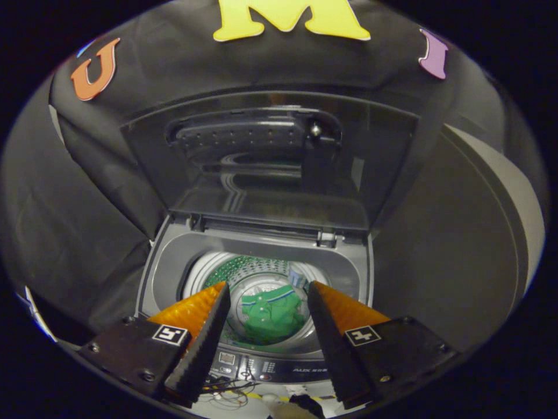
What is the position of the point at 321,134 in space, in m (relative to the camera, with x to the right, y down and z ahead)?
(0.046, -0.093, 0.186)

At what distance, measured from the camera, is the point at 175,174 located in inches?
9.98

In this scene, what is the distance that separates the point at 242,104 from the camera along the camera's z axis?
0.549 feet

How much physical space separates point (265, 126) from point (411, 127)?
0.558 feet

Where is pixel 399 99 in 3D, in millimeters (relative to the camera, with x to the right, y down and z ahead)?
(347, -357, 350)

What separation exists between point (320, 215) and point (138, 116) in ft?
2.10

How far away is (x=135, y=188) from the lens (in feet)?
2.33

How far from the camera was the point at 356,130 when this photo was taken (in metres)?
0.18

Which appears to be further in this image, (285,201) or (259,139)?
(285,201)

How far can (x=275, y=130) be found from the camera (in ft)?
0.60

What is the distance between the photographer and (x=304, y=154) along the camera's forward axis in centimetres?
20.9

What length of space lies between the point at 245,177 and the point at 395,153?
20.0 cm

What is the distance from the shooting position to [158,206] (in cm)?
86.7

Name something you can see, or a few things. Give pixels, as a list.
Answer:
- control panel [268, 368]
- round drum [244, 280]
- washer [256, 255]
- green shirt [270, 314]
- black cloth wall [70, 192]

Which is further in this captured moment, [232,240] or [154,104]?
[154,104]

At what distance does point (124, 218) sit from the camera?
73.9 centimetres

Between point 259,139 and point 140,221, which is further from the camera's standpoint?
point 140,221

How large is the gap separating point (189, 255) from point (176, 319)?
0.28 metres
